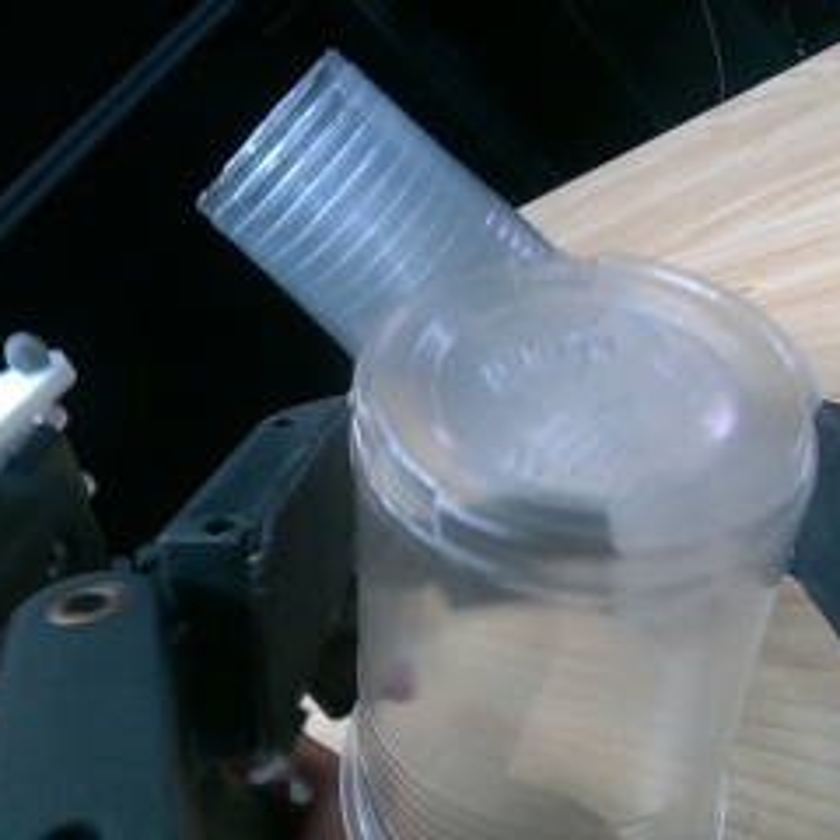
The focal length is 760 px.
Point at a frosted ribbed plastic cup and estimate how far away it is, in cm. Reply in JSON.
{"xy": [344, 201], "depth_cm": 16.8}
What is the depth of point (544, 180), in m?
1.575
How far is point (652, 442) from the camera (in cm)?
8.0
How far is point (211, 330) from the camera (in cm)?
115.4
